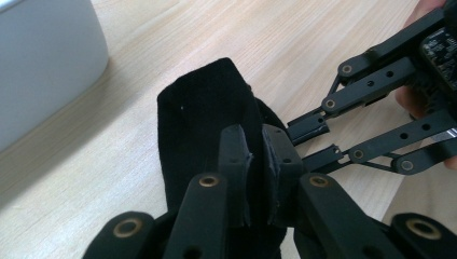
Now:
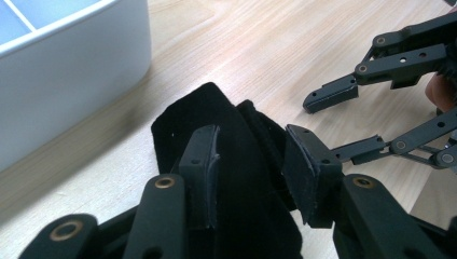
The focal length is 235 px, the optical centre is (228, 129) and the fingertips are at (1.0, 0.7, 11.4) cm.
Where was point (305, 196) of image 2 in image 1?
[270, 196]
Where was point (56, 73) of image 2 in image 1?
out of view
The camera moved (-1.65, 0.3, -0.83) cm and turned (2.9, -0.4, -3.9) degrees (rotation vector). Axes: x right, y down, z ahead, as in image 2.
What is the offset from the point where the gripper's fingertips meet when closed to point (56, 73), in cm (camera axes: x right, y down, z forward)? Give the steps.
Same point in image 1: out of view, so can't triangulate
Depth by eye ≈ 10.3 cm
Right of the camera = (x - centre x) * depth / focal length = (56 - 228) * 10.3 / 235 = -7.5 cm
Down from the camera = (y - centre y) * depth / focal length = (73 - 129) * 10.3 / 235 = -2.5 cm
From the fingertips = (right, down, depth) - fingertips = (-7.5, -2.5, 10.3) - (1.0, 0.7, 11.4) = (-8.5, -3.2, -1.1) cm
Would the fingertips close on that exact spot? no
